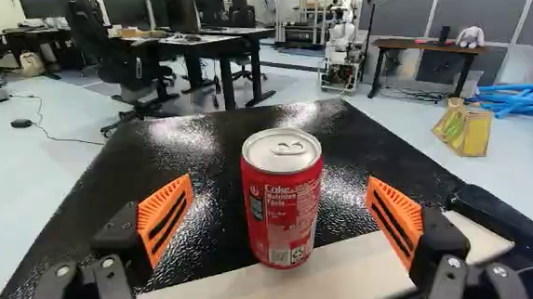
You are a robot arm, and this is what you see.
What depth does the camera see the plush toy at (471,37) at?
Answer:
approximately 224.8 centimetres
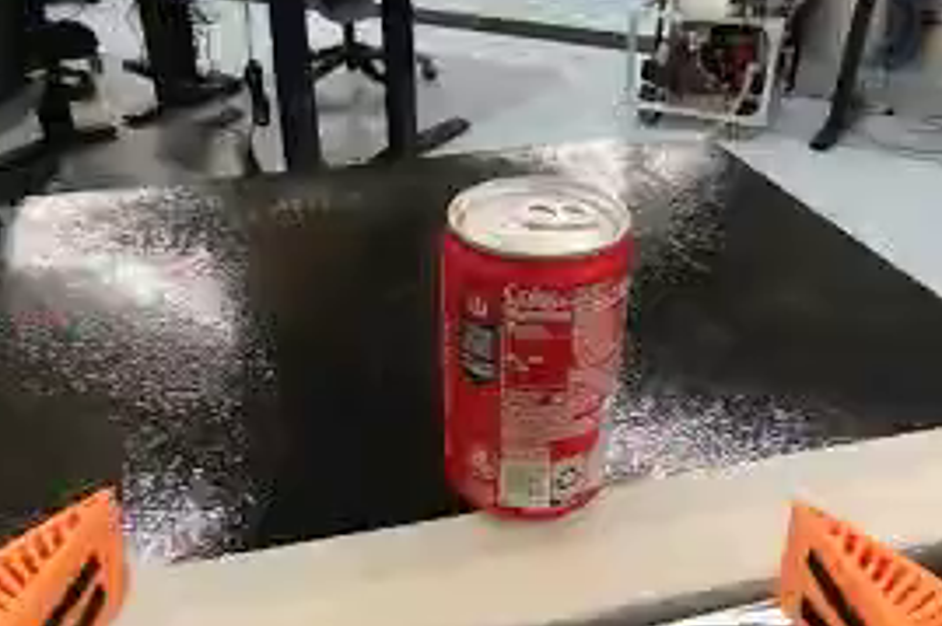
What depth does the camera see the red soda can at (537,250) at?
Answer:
approximately 22.9 centimetres
